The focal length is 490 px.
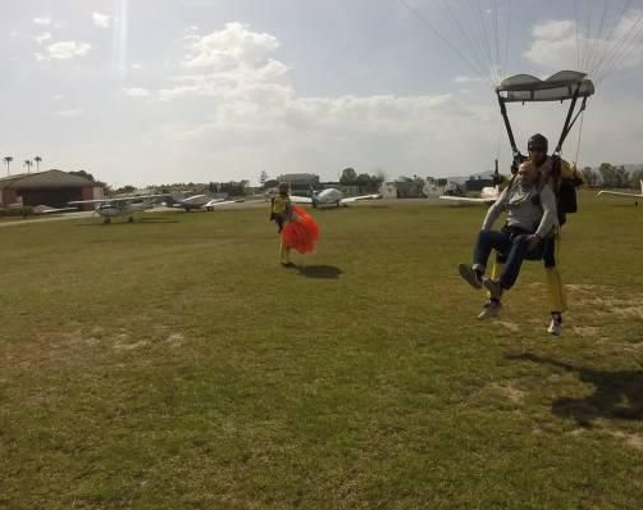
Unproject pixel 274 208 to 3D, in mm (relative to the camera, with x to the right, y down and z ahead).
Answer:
(-1273, -1318, 14158)

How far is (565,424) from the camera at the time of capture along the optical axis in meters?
4.58

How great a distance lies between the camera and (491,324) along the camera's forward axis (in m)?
7.90

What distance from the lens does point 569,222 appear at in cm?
2529

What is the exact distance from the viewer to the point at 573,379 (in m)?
5.58

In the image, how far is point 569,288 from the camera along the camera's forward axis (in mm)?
10157

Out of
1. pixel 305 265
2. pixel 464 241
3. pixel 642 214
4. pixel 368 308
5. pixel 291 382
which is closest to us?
pixel 291 382

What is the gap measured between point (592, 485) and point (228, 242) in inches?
757

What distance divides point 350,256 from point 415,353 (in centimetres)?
931

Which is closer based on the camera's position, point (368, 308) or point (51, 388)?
point (51, 388)

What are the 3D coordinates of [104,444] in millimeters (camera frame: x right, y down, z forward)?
(-2022, 1792, 4855)

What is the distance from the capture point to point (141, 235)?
28.9 m

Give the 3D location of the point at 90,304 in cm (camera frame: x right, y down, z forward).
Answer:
(-469, 103, 1064)

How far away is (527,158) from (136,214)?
5289 cm

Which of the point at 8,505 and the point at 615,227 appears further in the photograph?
the point at 615,227

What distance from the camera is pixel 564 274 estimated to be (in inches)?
458

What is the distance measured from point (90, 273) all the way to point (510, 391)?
12.9 meters

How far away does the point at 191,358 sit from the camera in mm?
7021

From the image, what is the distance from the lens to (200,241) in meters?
23.5

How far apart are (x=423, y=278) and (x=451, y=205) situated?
37.9 meters

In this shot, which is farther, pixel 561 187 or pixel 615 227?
pixel 615 227

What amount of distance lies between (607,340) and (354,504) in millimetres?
5214

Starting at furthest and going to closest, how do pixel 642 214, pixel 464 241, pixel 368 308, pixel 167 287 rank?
pixel 642 214 → pixel 464 241 → pixel 167 287 → pixel 368 308
